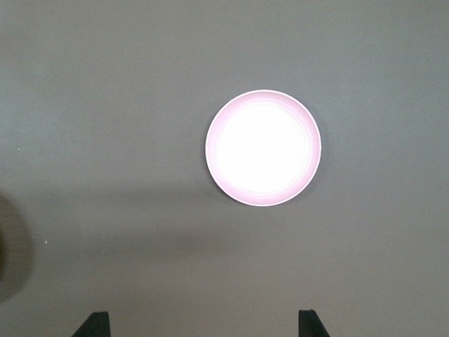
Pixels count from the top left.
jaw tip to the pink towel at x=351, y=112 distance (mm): not in frame
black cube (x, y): no black cube visible
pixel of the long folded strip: not in this picture
